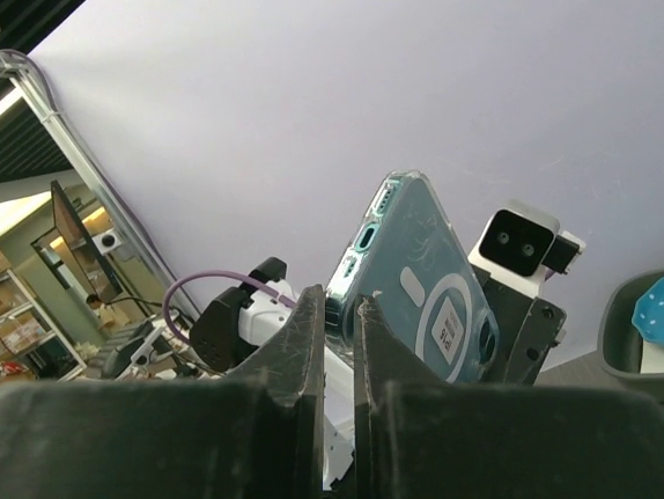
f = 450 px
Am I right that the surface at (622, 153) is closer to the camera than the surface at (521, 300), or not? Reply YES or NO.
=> NO.
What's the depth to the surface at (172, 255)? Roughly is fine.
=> 887 mm.
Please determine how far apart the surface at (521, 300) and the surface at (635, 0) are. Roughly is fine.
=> 606 mm.
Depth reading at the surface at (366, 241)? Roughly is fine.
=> 154 mm.
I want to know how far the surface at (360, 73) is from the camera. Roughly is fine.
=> 731 mm.
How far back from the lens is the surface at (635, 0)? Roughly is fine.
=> 638 mm.
